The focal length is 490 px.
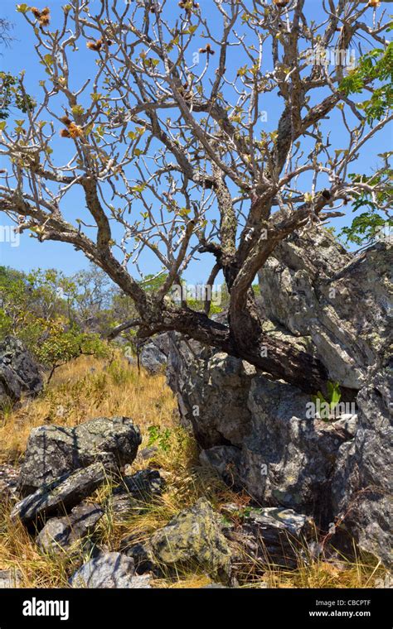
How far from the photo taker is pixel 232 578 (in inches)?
179

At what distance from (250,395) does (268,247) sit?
82.2 inches

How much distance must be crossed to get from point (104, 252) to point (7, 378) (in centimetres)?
557

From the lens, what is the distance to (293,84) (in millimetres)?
5113

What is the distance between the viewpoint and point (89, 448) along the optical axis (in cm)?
657

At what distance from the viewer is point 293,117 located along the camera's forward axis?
5293mm

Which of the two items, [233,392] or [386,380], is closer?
[386,380]

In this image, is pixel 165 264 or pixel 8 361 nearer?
pixel 165 264

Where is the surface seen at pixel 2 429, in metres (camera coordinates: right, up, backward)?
(-3.43, -2.02, -8.72)

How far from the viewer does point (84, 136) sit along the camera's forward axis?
190 inches

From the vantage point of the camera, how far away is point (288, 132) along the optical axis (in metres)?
6.46

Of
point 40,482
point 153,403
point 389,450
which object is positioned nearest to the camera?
point 389,450

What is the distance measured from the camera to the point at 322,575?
4.47 metres

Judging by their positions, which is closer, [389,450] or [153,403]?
[389,450]

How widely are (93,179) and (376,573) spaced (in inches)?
185

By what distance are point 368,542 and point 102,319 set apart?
65.7 ft

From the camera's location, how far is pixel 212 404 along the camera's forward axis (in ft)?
22.7

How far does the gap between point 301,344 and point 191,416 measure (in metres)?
2.04

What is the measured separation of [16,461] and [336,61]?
7.03 meters

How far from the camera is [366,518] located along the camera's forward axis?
464 cm

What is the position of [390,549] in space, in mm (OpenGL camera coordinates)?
(1730, -2100, -4418)

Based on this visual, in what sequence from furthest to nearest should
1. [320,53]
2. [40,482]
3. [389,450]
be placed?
[40,482] > [320,53] > [389,450]

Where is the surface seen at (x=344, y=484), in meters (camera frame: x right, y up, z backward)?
(1.51, -1.74, -5.06)
